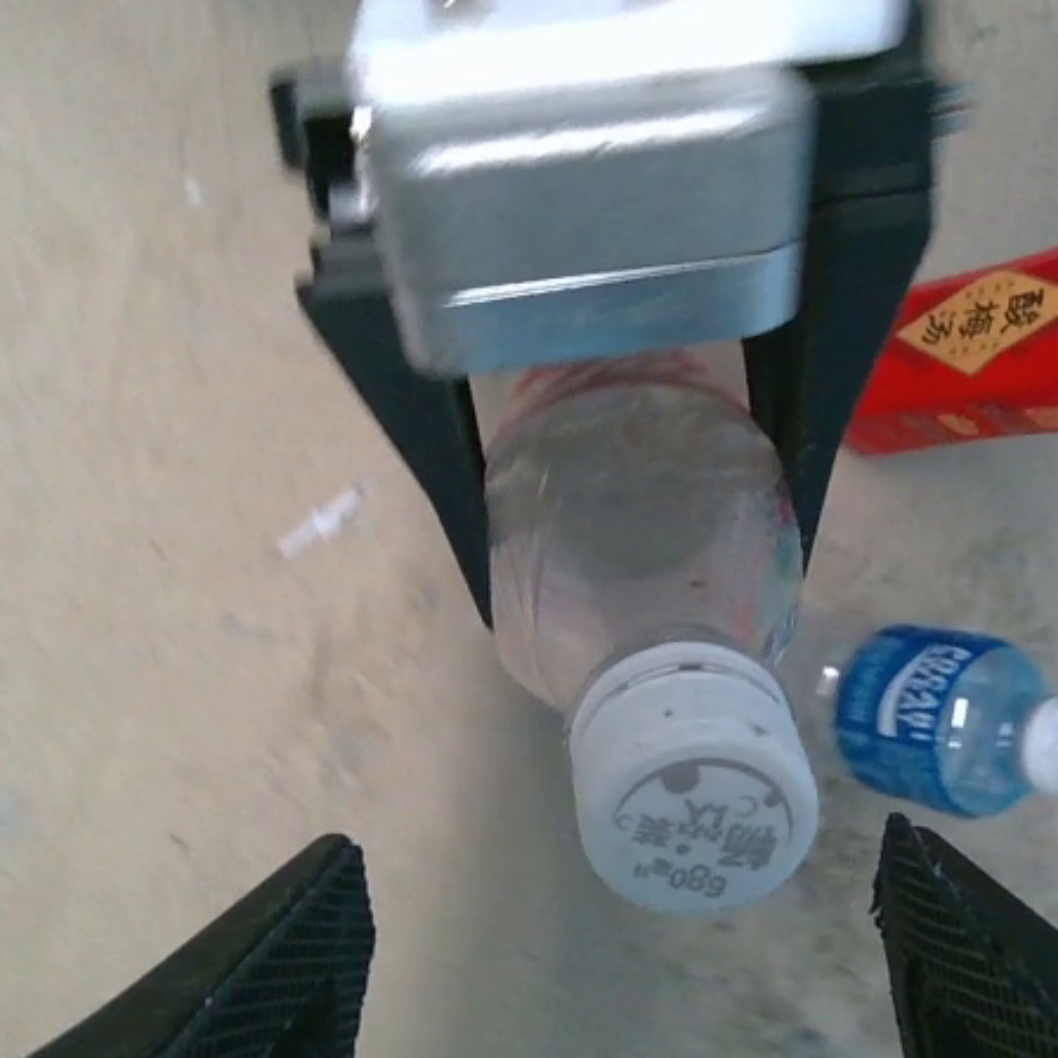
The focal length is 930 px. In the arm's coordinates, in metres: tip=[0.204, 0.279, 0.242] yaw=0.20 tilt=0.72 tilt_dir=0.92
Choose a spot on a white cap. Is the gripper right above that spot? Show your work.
White cap: at (695, 789)
Where the gripper would land: (220, 648)
Gap right in the picture ≈ 0.013 m
Gap up in the picture ≈ 0.005 m, ignoring height (the point only appears below the landing spot because of the viewpoint)
Picture right, in the arm's axes = (cos(yaw), sin(yaw)) = (cos(0.20), sin(0.20)) = (0.980, 0.199)
Picture up, in the arm's axes = (-sin(yaw), cos(yaw)) = (-0.199, 0.980)
Move = gap right · picture right + gap up · picture up = 0.013 · (0.980, 0.199) + 0.005 · (-0.199, 0.980) = (0.012, 0.007) m
Target = tip + move = (0.204, 0.279) + (0.012, 0.007) = (0.216, 0.286) m
Length of the move = √(0.012² + 0.007²) = 0.014 m
Lined up (within 0.02 m)? 0.014 < 0.02, so yes
